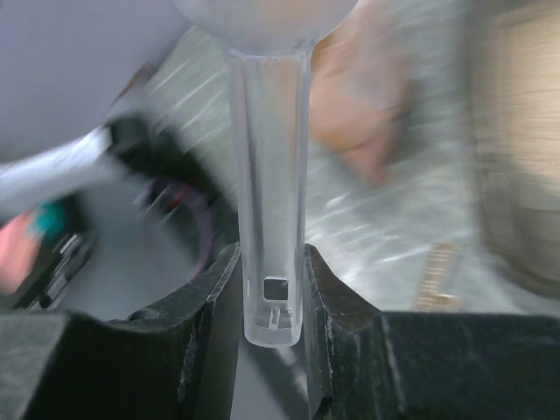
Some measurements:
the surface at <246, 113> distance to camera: 12.2 centimeters
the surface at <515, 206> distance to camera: 35.8 centimeters
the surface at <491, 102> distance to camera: 38.5 centimeters
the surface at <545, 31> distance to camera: 37.1 centimeters
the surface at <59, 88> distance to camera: 68.2 centimeters
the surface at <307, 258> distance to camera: 12.1 centimeters
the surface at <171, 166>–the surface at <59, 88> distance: 34.0 centimeters
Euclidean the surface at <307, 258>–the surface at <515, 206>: 33.2 centimeters
